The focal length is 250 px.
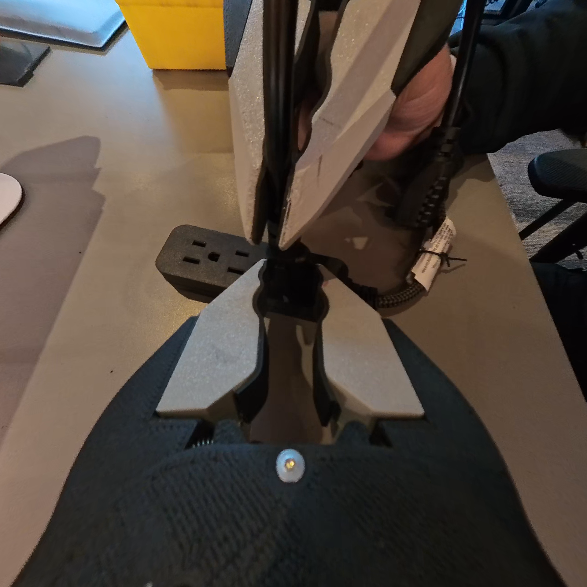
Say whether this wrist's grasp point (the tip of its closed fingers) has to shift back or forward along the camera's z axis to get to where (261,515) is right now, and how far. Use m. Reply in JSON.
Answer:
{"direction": "back", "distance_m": 0.109}

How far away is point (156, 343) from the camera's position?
0.511 feet

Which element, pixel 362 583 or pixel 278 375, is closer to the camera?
pixel 362 583

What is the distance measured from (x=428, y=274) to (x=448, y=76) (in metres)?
0.112

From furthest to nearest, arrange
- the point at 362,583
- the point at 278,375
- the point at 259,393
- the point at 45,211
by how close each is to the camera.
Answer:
the point at 45,211, the point at 278,375, the point at 259,393, the point at 362,583

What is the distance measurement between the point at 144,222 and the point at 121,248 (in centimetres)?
2.7

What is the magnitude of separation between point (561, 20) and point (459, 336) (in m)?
0.247

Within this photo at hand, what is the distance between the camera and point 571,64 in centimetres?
18.8

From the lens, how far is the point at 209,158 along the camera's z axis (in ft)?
0.731

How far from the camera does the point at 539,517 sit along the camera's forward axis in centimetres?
12.8

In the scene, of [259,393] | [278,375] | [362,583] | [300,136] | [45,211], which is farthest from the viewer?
[45,211]

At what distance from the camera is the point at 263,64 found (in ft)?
0.212

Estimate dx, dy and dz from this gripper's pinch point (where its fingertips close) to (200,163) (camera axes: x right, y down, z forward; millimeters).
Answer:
(-83, -102, 68)

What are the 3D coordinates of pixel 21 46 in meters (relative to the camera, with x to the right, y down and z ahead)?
(-0.302, -0.274, 0.274)

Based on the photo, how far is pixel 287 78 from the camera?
0.065 metres

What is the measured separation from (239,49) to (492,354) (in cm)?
21.2

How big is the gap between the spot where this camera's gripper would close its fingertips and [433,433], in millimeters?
111

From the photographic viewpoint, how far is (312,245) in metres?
0.190

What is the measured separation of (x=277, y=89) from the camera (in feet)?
0.218

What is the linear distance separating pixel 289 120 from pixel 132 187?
191 millimetres

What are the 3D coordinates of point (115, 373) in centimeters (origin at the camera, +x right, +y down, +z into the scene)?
(-10.7, 4.8, 14.8)

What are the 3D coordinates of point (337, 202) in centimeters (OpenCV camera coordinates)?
(3.8, -7.7, 20.8)

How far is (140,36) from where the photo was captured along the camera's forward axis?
0.242 m

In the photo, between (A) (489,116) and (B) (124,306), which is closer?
(B) (124,306)

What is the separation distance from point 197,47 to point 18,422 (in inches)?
13.70

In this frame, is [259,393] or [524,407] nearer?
[259,393]

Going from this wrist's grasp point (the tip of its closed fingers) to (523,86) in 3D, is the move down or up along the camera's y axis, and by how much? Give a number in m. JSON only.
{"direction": "up", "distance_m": 0.148}
